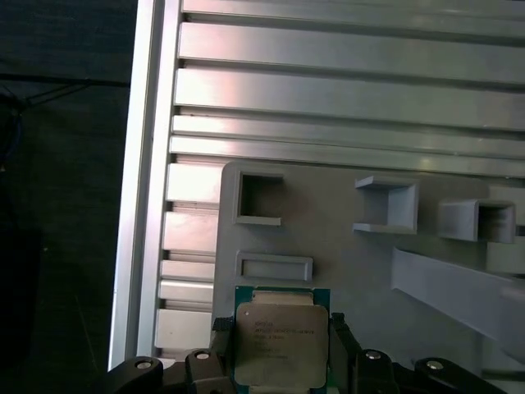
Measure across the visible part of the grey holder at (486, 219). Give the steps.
Real size ≈ 2.9 cm
Edges: (476, 241), (478, 199)
Apparent size = sqrt((478 - 476)^2 + (241 - 199)^2) = 42 px
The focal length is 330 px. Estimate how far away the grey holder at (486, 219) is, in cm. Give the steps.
Distance from the camera = focal length * real size / apparent size = 330 * 2.9 / 42 = 22.8 cm
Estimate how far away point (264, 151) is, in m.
0.269
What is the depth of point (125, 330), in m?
0.264
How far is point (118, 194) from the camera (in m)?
1.119
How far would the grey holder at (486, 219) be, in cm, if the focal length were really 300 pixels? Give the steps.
Distance from the camera = focal length * real size / apparent size = 300 * 2.9 / 42 = 20.7 cm
